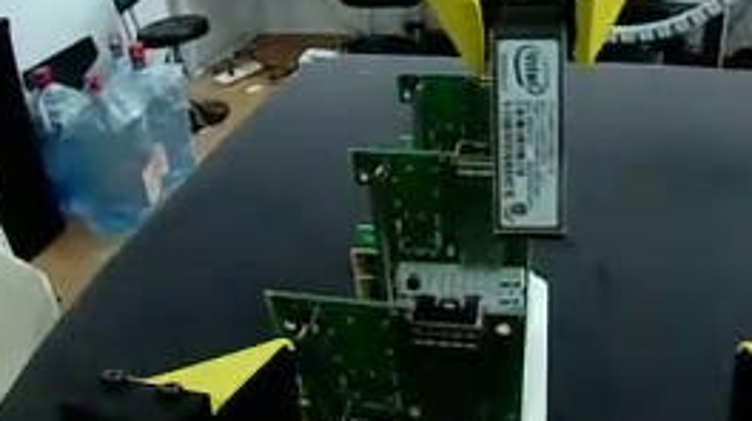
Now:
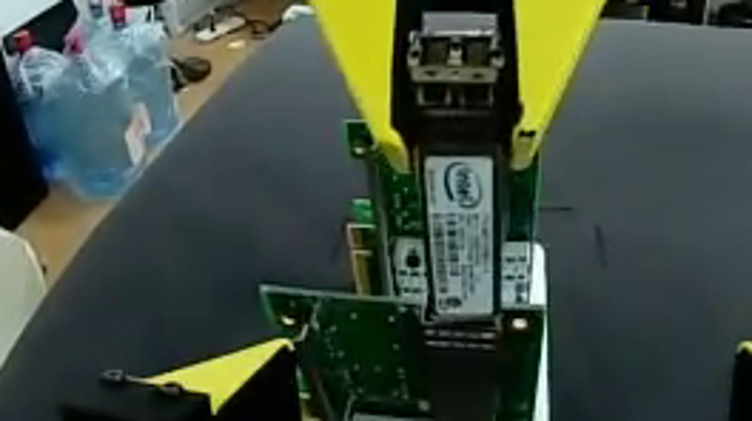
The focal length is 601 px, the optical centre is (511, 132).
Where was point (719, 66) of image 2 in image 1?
[725, 103]
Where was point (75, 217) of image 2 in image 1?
[90, 253]
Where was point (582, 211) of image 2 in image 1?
[584, 248]
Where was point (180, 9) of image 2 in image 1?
[199, 52]
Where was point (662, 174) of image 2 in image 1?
[666, 209]
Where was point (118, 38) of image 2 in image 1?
[137, 78]
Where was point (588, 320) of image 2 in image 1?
[589, 346]
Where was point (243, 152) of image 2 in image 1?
[257, 184]
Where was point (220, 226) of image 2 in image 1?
[233, 253]
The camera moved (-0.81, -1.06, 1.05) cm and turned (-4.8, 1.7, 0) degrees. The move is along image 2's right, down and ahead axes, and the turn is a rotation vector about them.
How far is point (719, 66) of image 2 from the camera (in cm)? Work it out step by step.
Match in image 1: (725, 103)
Lens distortion: too large to triangulate
Estimated depth ~ 61.3 cm
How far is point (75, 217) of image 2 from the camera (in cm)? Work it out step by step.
Match in image 1: (90, 253)
Lens distortion: too large to triangulate
Estimated depth ~ 144.6 cm
